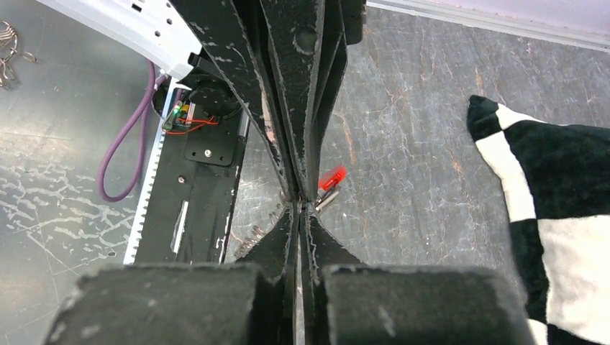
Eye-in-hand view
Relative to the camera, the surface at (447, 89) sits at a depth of 52.2cm.
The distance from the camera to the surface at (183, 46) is 31.4cm.
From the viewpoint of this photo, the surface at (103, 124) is 44.8cm away.
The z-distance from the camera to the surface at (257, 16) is 10.2cm.
